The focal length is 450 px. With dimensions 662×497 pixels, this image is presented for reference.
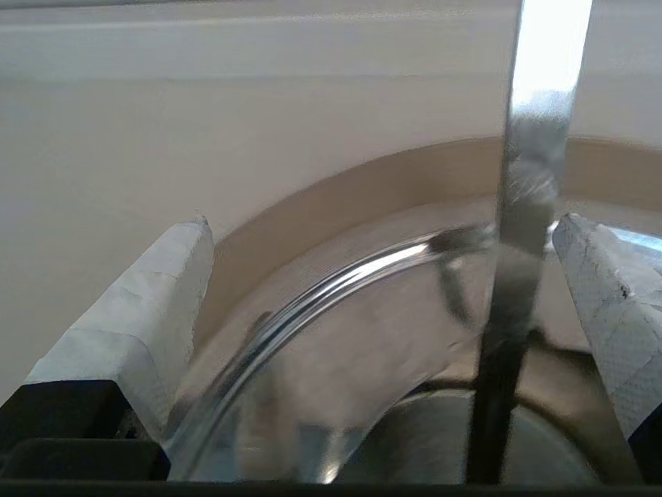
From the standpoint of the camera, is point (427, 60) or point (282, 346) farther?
point (427, 60)

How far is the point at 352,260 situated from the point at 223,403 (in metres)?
0.06

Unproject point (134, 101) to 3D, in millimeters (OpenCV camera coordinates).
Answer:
(-95, -71, 220)

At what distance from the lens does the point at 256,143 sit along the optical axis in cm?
19.7

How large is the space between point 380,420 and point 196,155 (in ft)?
0.44

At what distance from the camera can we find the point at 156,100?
0.719 feet

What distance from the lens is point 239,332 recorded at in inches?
5.75

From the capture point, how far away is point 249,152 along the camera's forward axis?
0.637 feet

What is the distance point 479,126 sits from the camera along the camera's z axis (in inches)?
7.36

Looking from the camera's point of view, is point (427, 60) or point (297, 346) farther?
point (427, 60)

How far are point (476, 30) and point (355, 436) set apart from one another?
6.84 inches

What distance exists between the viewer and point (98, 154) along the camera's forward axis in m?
0.20

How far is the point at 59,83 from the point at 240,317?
0.17 meters

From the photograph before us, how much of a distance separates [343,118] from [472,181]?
64mm

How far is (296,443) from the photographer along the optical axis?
0.13m

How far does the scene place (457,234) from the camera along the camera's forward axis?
15.5 cm

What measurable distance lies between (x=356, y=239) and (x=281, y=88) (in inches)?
3.81

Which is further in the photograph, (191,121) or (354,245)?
(191,121)

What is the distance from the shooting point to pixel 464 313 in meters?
0.14

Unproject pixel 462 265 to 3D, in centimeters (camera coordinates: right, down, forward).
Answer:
(4.5, 0.6, 15.3)

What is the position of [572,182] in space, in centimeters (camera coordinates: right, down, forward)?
(9.0, -2.5, 16.5)
